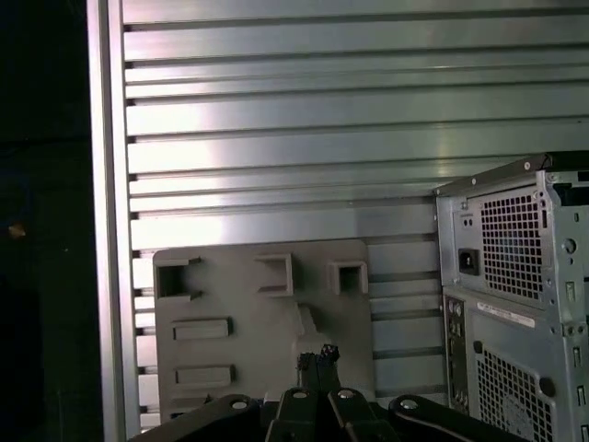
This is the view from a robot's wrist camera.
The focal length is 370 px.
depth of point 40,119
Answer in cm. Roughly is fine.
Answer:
120 cm.
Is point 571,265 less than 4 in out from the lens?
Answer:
No.
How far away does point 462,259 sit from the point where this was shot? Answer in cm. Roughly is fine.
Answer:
35 cm.
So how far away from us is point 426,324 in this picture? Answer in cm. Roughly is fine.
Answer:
38 cm.
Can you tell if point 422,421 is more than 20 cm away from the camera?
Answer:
No.
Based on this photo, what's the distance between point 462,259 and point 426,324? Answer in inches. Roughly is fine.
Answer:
3 in.
